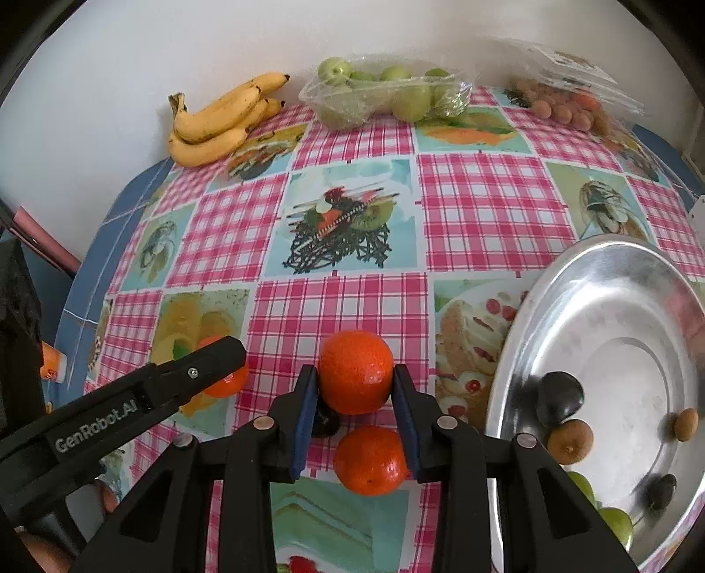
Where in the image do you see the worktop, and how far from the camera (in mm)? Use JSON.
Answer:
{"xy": [484, 211], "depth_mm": 173}

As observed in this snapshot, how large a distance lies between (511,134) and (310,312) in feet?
0.858

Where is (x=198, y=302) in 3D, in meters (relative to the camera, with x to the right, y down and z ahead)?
(-0.130, -0.001, 0.206)

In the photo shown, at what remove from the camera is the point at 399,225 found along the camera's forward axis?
0.186 m

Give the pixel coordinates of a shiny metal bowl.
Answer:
(591, 282)

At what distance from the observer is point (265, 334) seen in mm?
177

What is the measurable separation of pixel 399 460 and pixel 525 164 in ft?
0.818

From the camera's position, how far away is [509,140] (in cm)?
19.6

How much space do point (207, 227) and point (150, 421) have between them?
0.778 feet

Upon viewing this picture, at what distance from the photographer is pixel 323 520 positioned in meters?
0.117

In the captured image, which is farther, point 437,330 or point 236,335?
point 236,335

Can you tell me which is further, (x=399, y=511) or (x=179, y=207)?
(x=179, y=207)

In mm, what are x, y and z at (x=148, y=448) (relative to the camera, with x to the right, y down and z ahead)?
(-177, 127, 160)

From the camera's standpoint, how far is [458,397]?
0.433ft

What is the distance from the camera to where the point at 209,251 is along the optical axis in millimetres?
231

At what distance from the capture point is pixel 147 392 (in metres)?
0.064

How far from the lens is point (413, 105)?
0.698ft

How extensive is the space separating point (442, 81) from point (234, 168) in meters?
0.258

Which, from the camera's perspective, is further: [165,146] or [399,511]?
[165,146]
